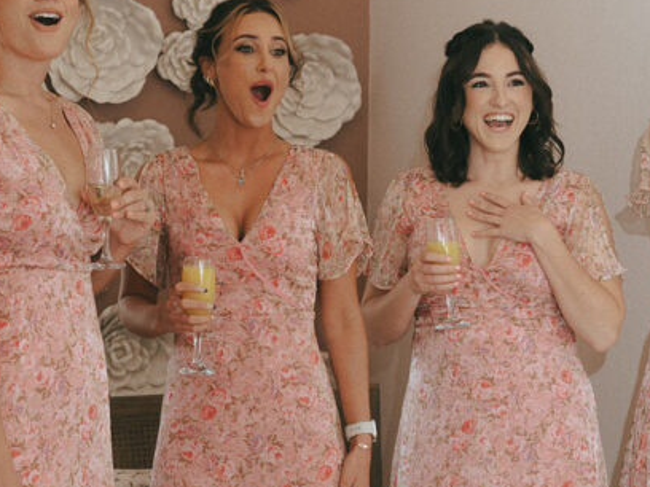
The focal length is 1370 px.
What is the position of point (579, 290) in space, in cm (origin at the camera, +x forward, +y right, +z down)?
(289, 52, 10)

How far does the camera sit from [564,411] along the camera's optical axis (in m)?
2.89

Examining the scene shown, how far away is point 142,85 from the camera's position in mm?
4428

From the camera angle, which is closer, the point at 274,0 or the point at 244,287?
the point at 244,287

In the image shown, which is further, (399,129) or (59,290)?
(399,129)

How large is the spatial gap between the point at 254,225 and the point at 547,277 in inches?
24.6

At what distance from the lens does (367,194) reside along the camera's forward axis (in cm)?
502

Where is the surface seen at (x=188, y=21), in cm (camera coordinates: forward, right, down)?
(450, -45, -74)

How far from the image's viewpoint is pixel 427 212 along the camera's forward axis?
9.94ft

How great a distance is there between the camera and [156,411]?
422 centimetres

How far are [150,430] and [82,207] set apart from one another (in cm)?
193

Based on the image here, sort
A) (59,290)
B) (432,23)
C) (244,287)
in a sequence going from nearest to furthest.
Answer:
(59,290) < (244,287) < (432,23)

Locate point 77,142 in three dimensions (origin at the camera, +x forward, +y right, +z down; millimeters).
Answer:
(2446, -448, -183)

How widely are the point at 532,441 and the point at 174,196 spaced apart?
90cm

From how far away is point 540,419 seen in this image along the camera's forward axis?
113 inches

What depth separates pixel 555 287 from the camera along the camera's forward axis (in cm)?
290

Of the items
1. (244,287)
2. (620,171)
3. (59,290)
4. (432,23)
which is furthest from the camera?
(432,23)

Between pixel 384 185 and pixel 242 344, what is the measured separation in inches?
86.7

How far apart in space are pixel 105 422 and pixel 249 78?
2.77 feet

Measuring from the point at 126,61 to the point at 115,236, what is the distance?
80.4 inches

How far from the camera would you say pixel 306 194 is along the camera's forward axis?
286 cm

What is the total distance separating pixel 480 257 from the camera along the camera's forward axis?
9.69 ft
